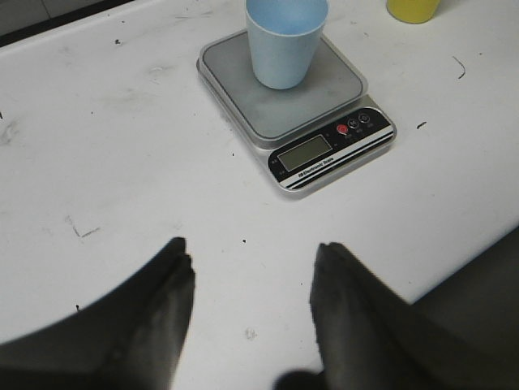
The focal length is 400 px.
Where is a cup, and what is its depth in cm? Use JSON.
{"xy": [284, 44], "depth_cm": 34.8}
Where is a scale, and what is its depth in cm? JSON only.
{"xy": [310, 132], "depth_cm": 41.1}
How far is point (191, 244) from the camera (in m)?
0.371
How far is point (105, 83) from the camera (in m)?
0.460
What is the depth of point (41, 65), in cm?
46.9
